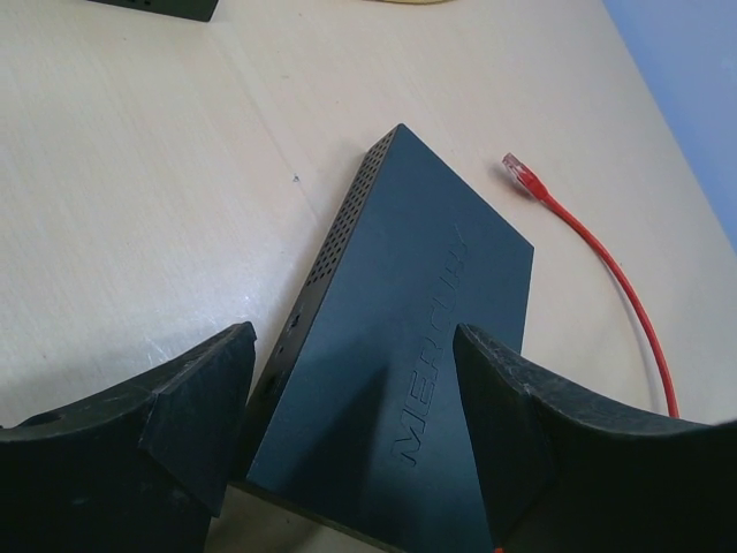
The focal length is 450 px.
> What is the depth value of the spot at x=93, y=74?
15.0 centimeters.
> The spot at x=402, y=292 — depth?
17.1 centimeters.
> Who's farther from the camera here, the spot at x=98, y=308 or the spot at x=675, y=157?
The spot at x=675, y=157.
> Report the depth difference of the spot at x=290, y=262 with respect to the spot at x=81, y=507.
11.1 centimeters.
> Measure how far the spot at x=98, y=308 and the spot at x=331, y=278 are from each other.
7.1 centimeters.
> What distance separates the spot at x=331, y=278 from the camera?
15.5 centimeters.
> What distance is there between the spot at x=402, y=292 and the spot at x=93, y=74?
13.0 centimeters.
